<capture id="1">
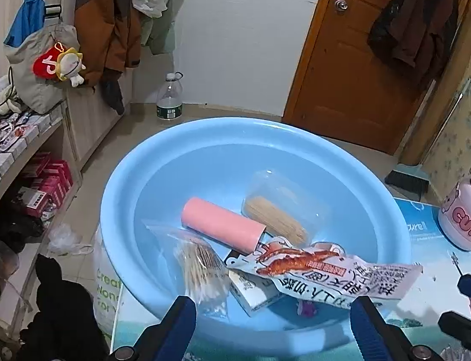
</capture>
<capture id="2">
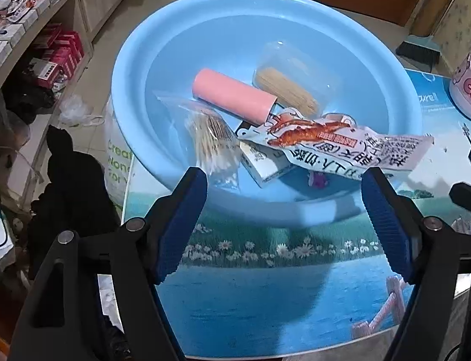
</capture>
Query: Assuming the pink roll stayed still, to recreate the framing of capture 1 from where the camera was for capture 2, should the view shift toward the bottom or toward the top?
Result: Toward the top.
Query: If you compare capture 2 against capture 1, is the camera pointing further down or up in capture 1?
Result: Up.
